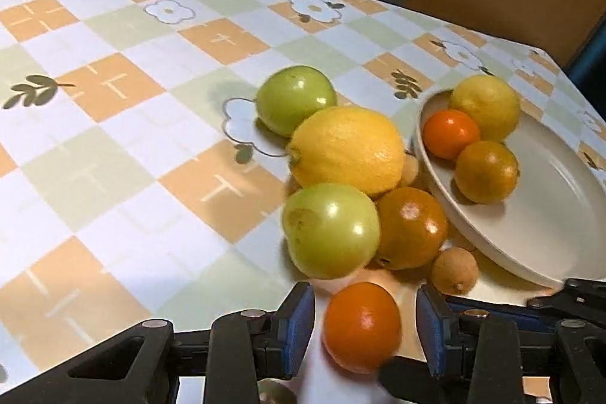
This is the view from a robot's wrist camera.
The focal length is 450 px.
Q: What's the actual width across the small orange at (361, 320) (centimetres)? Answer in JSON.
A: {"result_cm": 3.3}
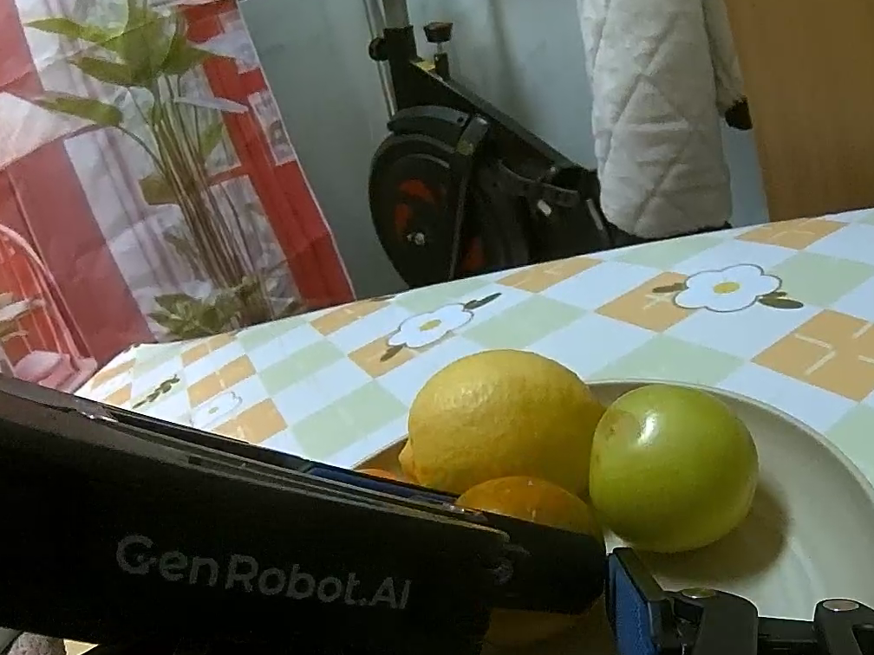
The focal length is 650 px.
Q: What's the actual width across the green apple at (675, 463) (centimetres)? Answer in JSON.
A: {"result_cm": 4.5}
